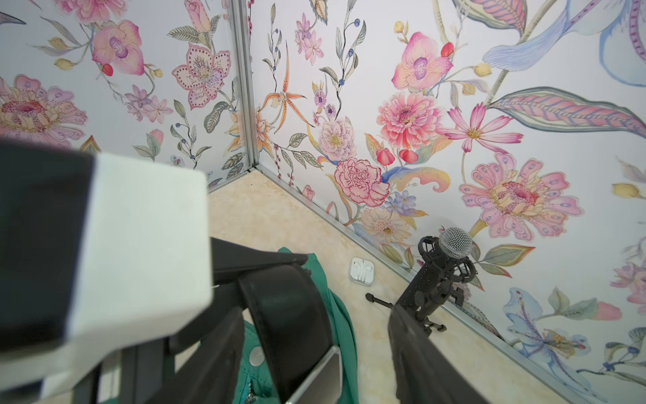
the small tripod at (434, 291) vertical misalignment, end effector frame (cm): 20.4 down
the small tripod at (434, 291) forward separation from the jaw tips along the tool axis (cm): 19.8
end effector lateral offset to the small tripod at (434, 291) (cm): 18.8 right
